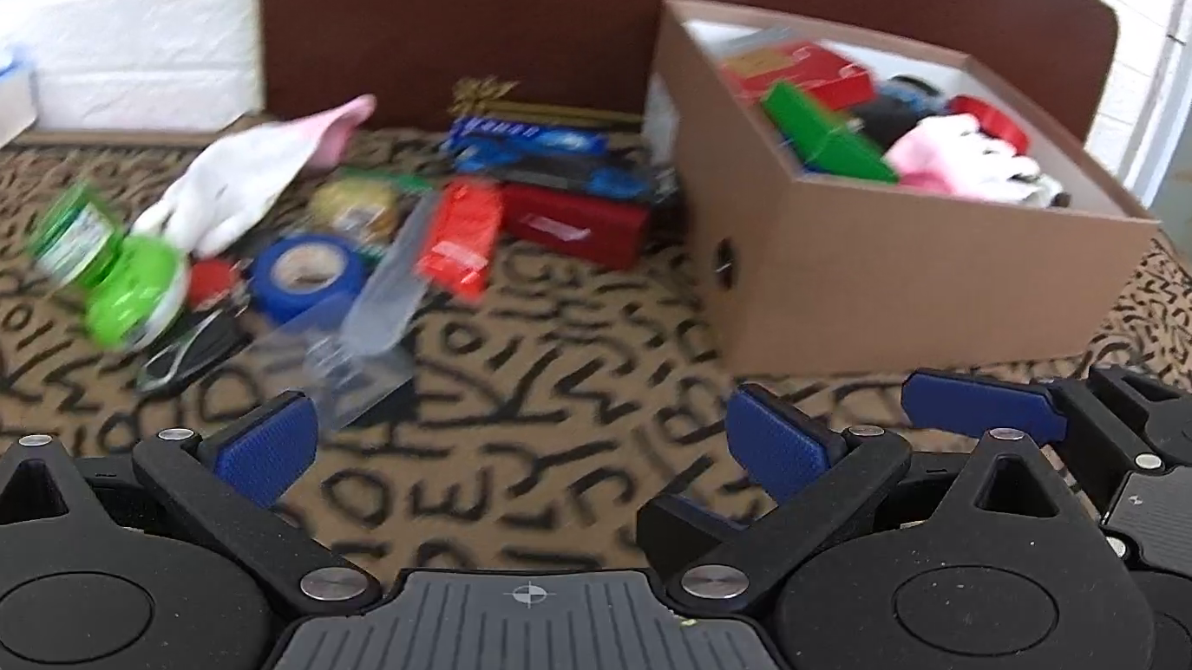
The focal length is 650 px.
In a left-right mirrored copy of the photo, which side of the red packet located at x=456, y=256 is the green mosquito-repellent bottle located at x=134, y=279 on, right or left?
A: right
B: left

A

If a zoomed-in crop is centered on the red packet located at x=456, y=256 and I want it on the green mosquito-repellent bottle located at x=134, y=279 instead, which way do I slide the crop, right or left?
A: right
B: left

B

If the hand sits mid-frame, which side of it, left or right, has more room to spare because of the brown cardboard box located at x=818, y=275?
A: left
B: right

A

